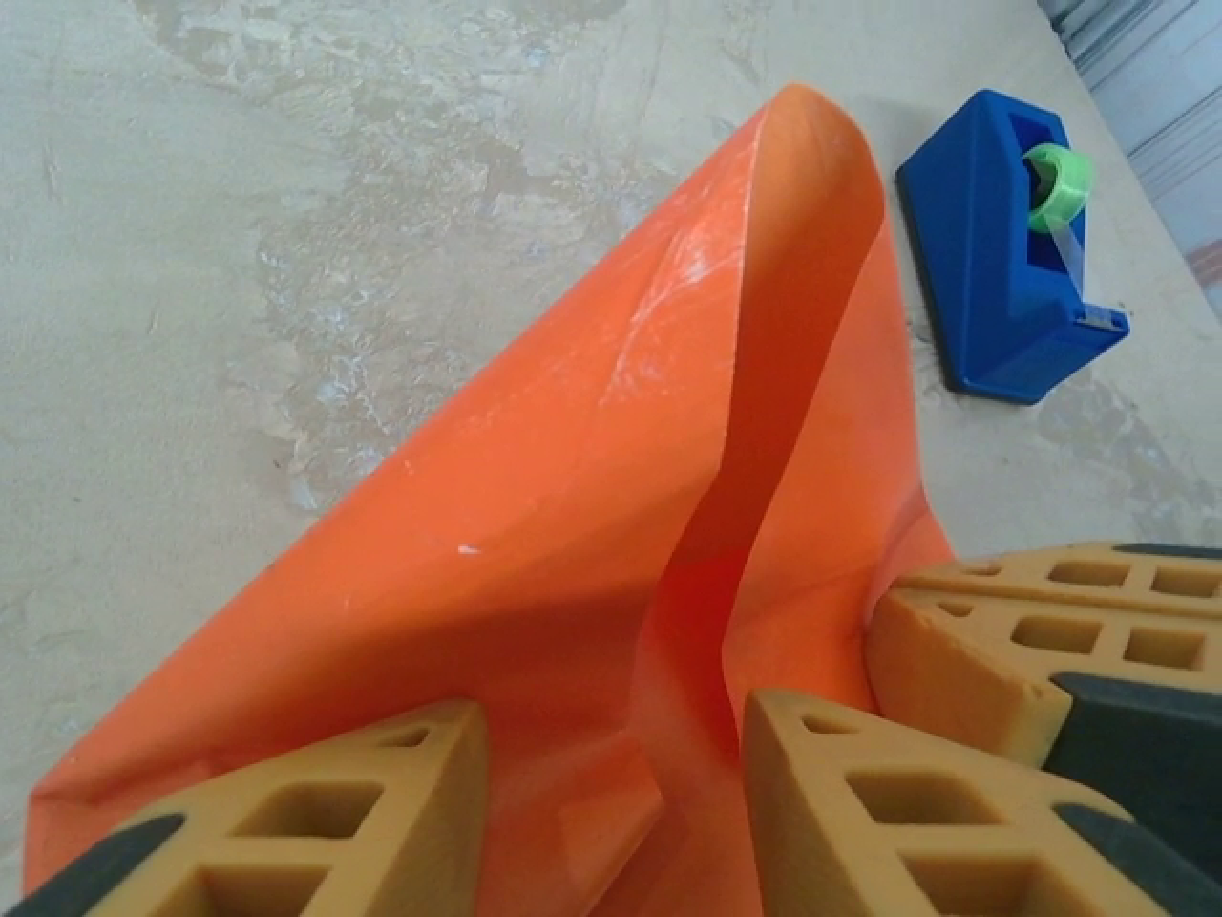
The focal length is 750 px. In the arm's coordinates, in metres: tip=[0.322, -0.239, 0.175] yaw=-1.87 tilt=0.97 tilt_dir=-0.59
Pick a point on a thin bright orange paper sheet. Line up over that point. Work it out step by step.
Thin bright orange paper sheet: at (655, 520)
Where the gripper would land: (607, 725)
Error right in the image: about -0.004 m
Error up in the image: about 0.017 m
Image right, in the arm's axes = (cos(yaw), sin(yaw)) = (cos(-1.87), sin(-1.87)) = (-0.295, -0.956)
Image up, in the arm's axes = (-sin(yaw), cos(yaw)) = (0.956, -0.295)
Move = error right * image right + error up * image up = -0.004 * (-0.295, -0.956) + 0.017 * (0.956, -0.295) = (0.017, -0.001) m
Goal = tip + move = (0.322, -0.239) + (0.017, -0.001) = (0.339, -0.240) m
Distance to move = sqrt(0.017^2 + (-0.001)^2) = 0.017 m
Lined up before the move (within 0.02 m)? 0.017 < 0.02, so yes
